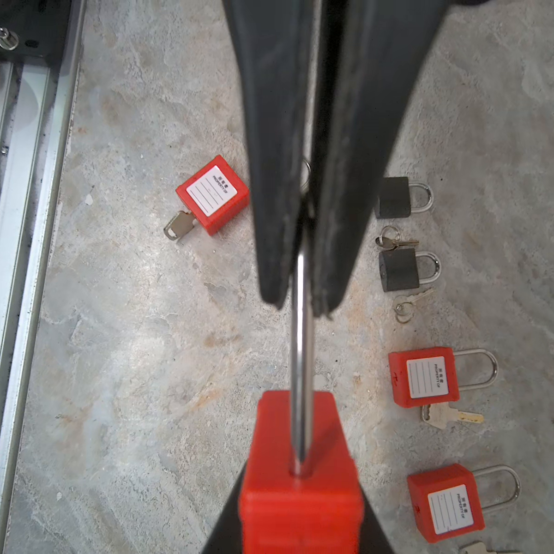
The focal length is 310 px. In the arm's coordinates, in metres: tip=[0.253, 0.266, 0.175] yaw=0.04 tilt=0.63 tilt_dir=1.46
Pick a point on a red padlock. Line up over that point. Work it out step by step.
Red padlock: at (274, 456)
Going straight down, the gripper lands at: (265, 396)
Error right in the picture ~ -0.005 m, ignoring height (the point only appears right of the landing spot because of the viewpoint)
Error up in the picture ~ 0.014 m, ignoring height (the point only appears below the landing spot because of the viewpoint)
Picture right, in the arm's axes = (cos(yaw), sin(yaw)) = (cos(0.04), sin(0.04)) = (0.999, 0.040)
Picture up, in the arm's axes = (-sin(yaw), cos(yaw)) = (-0.040, 0.999)
Move = error right * picture right + error up * picture up = -0.005 * (0.999, 0.040) + 0.014 * (-0.040, 0.999) = (-0.006, 0.014) m
Target = tip + move = (0.253, 0.266) + (-0.006, 0.014) = (0.247, 0.280) m
Length of the move = sqrt((-0.006)**2 + 0.014**2) = 0.015 m
Lined up already (within 0.02 m)? 0.015 < 0.02, so yes
